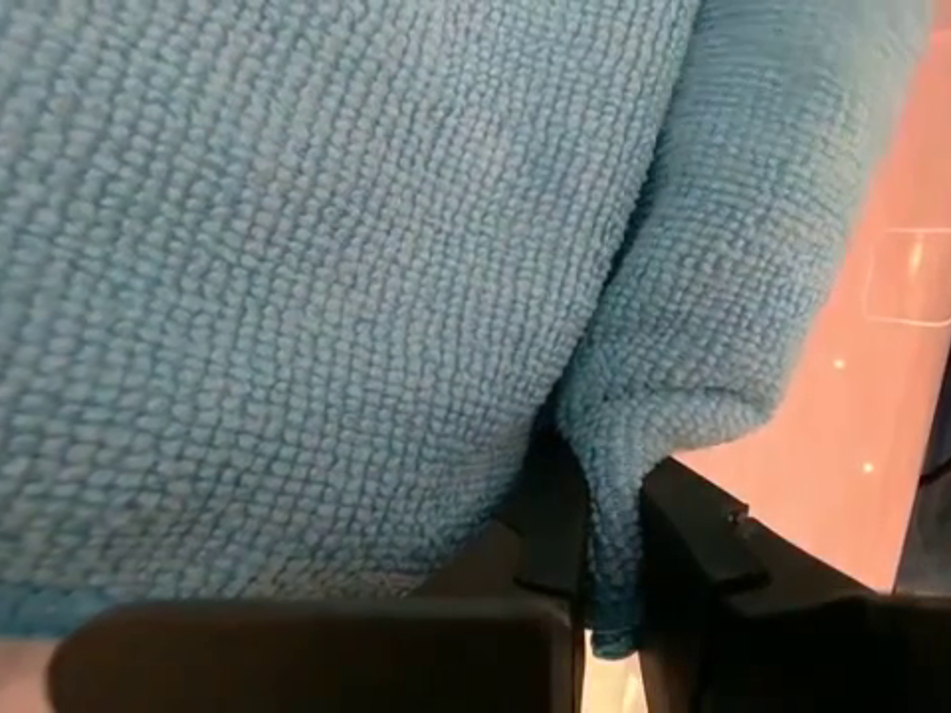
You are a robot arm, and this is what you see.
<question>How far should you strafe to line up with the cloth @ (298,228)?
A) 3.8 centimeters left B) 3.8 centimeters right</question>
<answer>A</answer>
